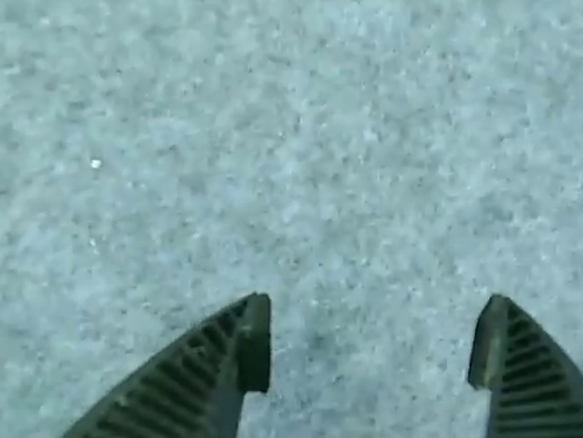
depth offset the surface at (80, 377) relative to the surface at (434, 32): -2.6 centimetres.
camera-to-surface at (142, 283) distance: 13.6 centimetres.
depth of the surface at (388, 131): 15.2 centimetres.
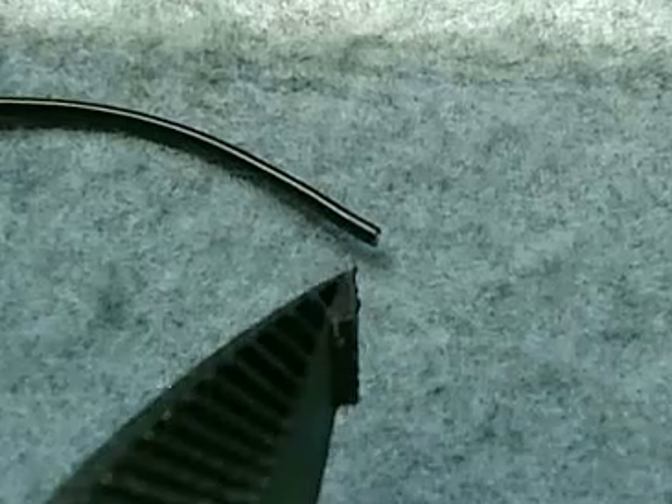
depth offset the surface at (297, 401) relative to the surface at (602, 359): -4.9 centimetres.
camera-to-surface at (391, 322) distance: 16.0 centimetres.
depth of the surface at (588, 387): 15.5 centimetres.
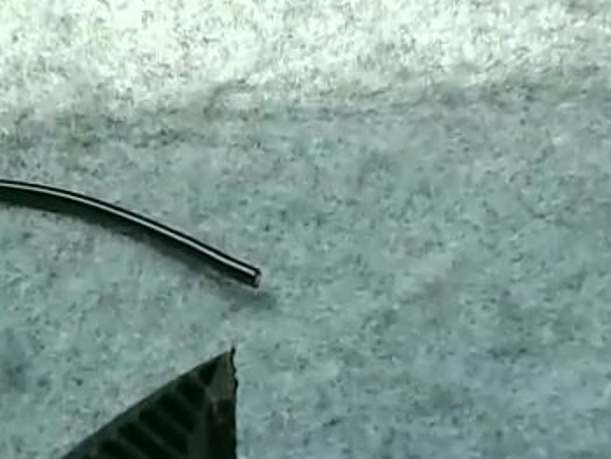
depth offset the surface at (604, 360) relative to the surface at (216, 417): 3.2 centimetres.
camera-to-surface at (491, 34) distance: 16.0 centimetres.
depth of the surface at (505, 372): 15.0 centimetres.
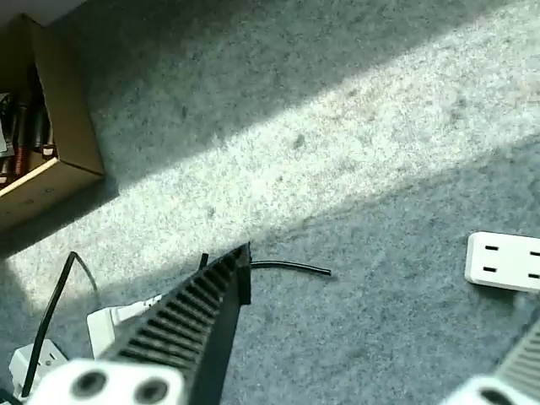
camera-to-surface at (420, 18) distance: 26.6 centimetres.
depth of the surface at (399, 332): 23.6 centimetres.
